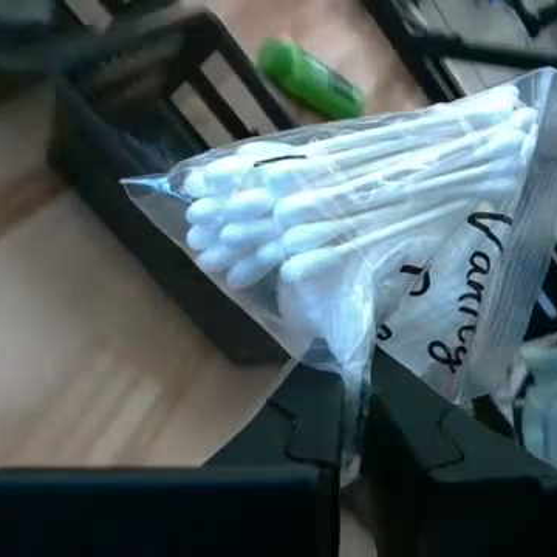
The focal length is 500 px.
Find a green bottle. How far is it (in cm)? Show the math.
Pixel: (302, 76)
Endpoints: (298, 99), (323, 64)
Span in pixels = √((323 - 298)² + (99 - 64)²) = 43 px
Physical span ≈ 3.4 cm
Distance from the camera = focal length × physical span / span in pixels = 500 × 3.4 / 43 = 39.5 cm
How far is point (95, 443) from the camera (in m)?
0.190
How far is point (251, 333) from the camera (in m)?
0.215
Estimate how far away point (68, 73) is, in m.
0.176
